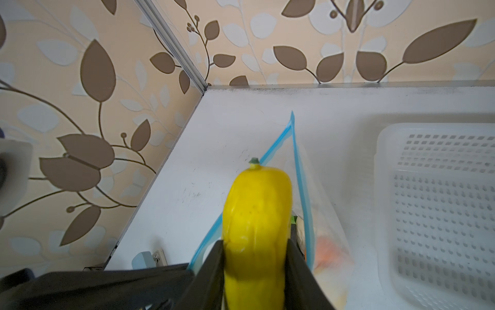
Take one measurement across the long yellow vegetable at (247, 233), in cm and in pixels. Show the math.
Real size ≈ 3.2 cm
Opposite edges: (222, 232), (289, 237)
Size in pixels = √((289 - 222)² + (237 - 232)²) = 67 px
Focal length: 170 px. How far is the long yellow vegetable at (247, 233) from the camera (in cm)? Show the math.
Depth = focal length · real size / size in pixels = 170 · 3.2 / 67 = 8.1 cm
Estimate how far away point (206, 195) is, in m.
0.506
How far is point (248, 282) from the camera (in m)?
0.074
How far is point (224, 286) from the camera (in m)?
0.081
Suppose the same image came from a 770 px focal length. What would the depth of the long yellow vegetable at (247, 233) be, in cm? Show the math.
Depth = focal length · real size / size in pixels = 770 · 3.2 / 67 = 36.8 cm
